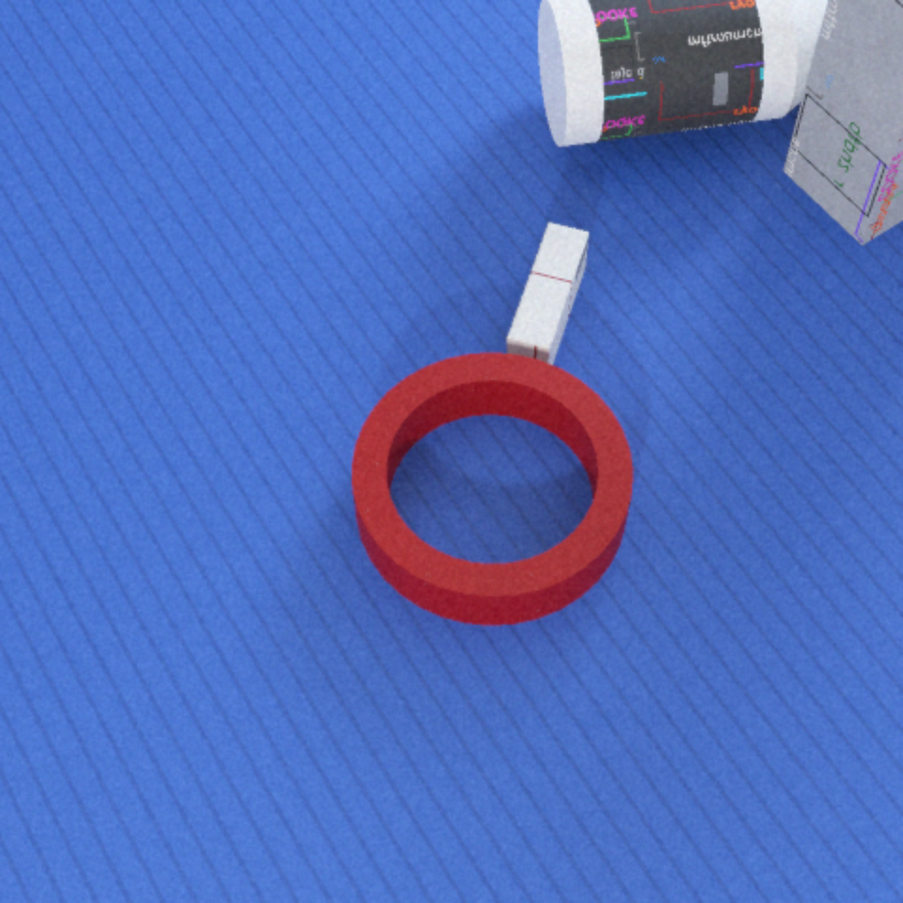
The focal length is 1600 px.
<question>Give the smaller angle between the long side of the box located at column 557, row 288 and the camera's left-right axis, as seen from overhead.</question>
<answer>73°</answer>
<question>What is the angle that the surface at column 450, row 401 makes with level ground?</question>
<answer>90°</answer>
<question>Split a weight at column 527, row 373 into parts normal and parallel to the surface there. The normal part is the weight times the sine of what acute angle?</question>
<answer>89°</answer>
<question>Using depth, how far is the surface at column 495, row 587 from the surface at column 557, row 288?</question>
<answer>130 mm</answer>
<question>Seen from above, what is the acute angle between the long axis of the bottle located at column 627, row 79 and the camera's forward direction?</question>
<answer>81°</answer>
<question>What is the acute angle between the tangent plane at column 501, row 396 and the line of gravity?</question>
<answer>0°</answer>
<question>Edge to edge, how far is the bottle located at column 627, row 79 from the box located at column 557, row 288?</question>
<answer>44 mm</answer>
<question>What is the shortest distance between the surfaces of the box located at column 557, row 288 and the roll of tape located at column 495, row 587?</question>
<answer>6 mm</answer>
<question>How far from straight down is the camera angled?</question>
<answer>31°</answer>
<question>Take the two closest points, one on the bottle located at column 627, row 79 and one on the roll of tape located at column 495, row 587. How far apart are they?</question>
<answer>109 mm</answer>
